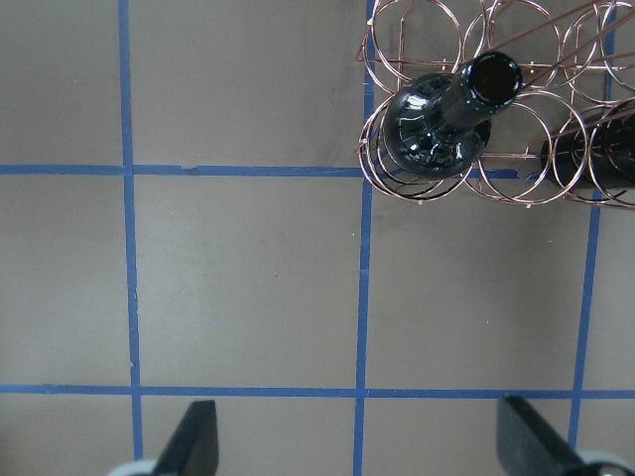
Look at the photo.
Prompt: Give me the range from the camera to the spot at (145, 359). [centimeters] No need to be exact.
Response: 49 centimeters

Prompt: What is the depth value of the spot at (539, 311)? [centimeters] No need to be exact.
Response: 49 centimeters

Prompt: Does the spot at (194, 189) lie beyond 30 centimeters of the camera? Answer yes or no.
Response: yes

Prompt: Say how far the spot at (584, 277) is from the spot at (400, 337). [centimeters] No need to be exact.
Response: 20 centimeters

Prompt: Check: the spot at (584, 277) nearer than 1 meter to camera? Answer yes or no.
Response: yes

